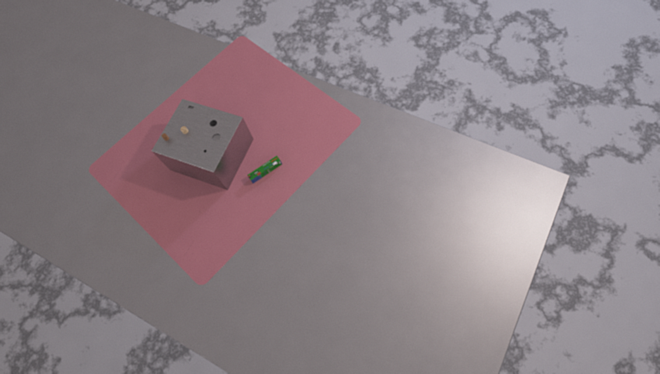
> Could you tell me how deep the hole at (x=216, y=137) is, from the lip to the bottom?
0.4 centimeters
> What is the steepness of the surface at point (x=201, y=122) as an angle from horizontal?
0°
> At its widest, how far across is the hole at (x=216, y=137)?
1.5 centimeters
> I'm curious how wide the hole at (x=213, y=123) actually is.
1.4 centimeters
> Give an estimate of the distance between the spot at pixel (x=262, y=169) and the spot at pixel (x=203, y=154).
10.6 centimeters
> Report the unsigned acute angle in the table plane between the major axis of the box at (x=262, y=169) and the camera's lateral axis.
35°
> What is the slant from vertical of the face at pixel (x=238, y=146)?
0°
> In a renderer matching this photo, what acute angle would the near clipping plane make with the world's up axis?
66°
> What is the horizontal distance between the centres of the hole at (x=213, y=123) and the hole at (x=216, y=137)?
3.0 centimeters
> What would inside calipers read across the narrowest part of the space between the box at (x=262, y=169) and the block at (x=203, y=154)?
2.8 centimeters
